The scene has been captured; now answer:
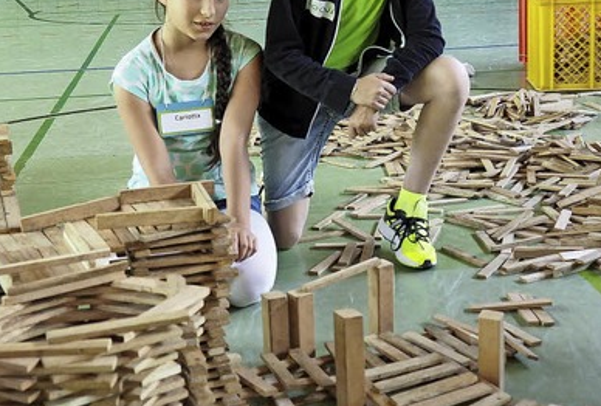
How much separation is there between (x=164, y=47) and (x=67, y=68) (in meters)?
5.01

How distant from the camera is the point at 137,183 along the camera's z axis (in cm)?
343

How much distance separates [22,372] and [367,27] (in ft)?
7.34

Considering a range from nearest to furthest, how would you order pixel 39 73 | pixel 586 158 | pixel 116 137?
pixel 586 158 → pixel 116 137 → pixel 39 73

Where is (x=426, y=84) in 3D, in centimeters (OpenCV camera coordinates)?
(46, -43, 363)

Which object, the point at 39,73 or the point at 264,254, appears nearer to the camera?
the point at 264,254

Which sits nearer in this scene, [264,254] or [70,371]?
[70,371]

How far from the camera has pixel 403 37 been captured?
142 inches

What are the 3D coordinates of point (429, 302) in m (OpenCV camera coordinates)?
(0.43, 0.33, 3.34)

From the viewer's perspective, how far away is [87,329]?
1874mm

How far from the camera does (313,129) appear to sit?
3736mm

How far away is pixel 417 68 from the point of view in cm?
355

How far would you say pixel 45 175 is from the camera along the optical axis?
489 cm

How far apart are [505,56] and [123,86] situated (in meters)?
5.09

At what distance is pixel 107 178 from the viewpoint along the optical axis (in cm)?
481

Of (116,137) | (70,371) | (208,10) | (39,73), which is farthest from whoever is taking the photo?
(39,73)

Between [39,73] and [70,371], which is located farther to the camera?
[39,73]

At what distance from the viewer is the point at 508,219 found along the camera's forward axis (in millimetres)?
4107

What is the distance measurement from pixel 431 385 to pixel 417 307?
0.66 metres

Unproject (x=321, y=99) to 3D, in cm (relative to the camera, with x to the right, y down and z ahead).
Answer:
(7, -36, 347)

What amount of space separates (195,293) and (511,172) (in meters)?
2.93

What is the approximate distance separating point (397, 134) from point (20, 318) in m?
3.68

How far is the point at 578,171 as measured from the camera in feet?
15.3
